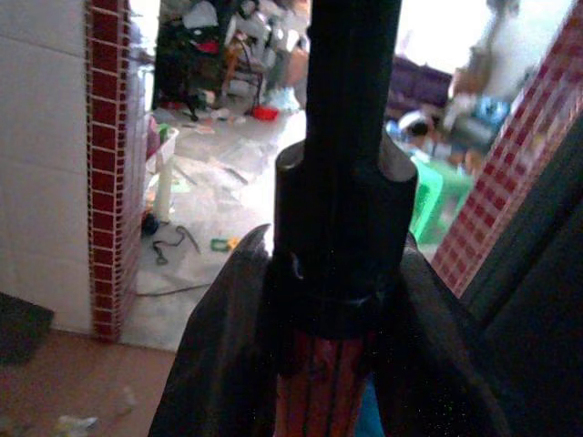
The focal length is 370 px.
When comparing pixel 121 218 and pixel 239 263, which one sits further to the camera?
pixel 121 218

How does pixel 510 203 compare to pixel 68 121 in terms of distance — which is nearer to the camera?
pixel 68 121

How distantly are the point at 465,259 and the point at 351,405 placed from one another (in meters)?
1.007

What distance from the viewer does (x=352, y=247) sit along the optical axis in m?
0.061

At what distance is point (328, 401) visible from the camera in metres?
0.079

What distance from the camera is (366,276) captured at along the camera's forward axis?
63 mm

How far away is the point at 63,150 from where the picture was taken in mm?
753

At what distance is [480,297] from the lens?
1.001 meters

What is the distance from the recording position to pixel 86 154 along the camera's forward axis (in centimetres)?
75.5

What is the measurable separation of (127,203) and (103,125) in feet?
0.643

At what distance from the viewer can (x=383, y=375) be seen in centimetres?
7.2

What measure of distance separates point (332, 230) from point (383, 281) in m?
0.014

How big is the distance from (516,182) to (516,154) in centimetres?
7.4

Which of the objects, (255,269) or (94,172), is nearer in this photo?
(255,269)

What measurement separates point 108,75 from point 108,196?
0.251 metres

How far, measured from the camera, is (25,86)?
69.2 cm

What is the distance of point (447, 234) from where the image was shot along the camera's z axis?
42.71 inches

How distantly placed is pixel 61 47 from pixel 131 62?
0.378 feet

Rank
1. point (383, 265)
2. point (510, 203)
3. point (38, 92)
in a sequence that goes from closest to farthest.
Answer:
point (383, 265), point (38, 92), point (510, 203)

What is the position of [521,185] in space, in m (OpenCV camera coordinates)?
(0.523, -0.073, 0.854)

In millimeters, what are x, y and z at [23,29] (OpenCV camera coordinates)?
(-472, -326, 647)

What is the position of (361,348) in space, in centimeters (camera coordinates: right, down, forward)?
(1.3, 2.5, 7.2)

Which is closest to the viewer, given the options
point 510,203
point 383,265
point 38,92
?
point 383,265
